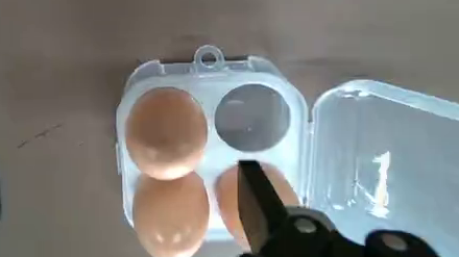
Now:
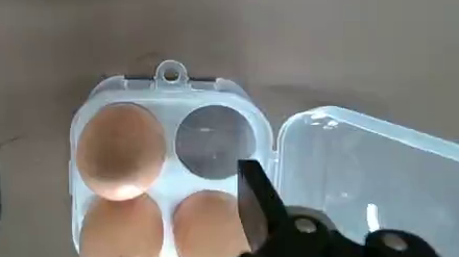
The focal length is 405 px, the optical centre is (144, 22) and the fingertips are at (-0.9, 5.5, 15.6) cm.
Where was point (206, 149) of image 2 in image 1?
[244, 124]
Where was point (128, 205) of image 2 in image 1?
[176, 184]
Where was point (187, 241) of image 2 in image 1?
[232, 211]
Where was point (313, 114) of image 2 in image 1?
[344, 89]
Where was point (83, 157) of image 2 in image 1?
[131, 140]
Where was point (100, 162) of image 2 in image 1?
[147, 145]
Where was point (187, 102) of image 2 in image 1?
[224, 83]
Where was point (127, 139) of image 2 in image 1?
[170, 122]
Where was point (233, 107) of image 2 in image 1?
[267, 85]
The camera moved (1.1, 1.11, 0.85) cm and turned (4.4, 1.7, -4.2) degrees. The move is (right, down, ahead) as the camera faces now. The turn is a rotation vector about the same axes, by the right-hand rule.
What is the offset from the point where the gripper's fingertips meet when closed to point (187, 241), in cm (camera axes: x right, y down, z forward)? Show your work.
Same point in image 1: (232, 211)
Lens distortion: small
Without the rotation = (232, 211) rotated by (-4.4, -1.7, 4.2) degrees = (207, 255)
Parallax in x = 207 - 187 = 20 px
Pixels from centre = 207 - 144 = 63 px
Depth = (focal length * move right - pixels from centre * move ahead) / parallax = (405 * 1.1 - 63 * 0.85) / 20 = (445.5 - 53.55) / 20 = 391.95 / 20 = 19.6 cm
Right of the camera = (x - centre x) * depth / focal length = (187 - 144) * 19.6 / 405 = 2.1 cm
Down from the camera = (y - centre y) * depth / focal length = (241 - 22) * 19.6 / 405 = 10.6 cm
From the fingertips = (right, down, depth) - fingertips = (2.1, 10.6, 19.6) - (-0.9, 5.5, 15.6) = (3.0, 5.1, 4.0) cm
Is that point where the fingertips would close? no
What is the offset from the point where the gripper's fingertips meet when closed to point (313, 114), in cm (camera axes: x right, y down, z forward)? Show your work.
Same point in image 1: (344, 89)
Lens distortion: small
Without the rotation = (344, 89) rotated by (-4.4, -1.7, 4.2) degrees = (326, 134)
Parallax in y = 134 - 114 = 20 px
Pixels from centre = 134 - 22 = 112 px
Depth = (focal length * move down - pixels from centre * move ahead) / parallax = (405 * 1.11 - 112 * 0.85) / 20 = (449.55 - 95.2) / 20 = 354.35 / 20 = 17.7 cm
Right of the camera = (x - centre x) * depth / focal length = (313 - 144) * 17.7 / 405 = 7.4 cm
Down from the camera = (y - centre y) * depth / focal length = (114 - 22) * 17.7 / 405 = 4.0 cm
From the fingertips = (right, down, depth) - fingertips = (7.4, 4.0, 17.7) - (-0.9, 5.5, 15.6) = (8.3, -1.5, 2.1) cm
Is that point where the fingertips would close? no
